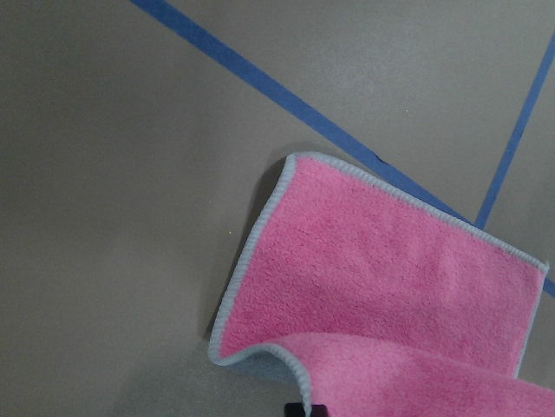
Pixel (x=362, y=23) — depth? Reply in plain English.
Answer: 0.237 m from the camera.
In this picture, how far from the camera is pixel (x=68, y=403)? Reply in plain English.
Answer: Roughly 0.192 m from the viewpoint.
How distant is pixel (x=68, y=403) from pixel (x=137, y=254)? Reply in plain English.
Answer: Roughly 0.077 m in a straight line.
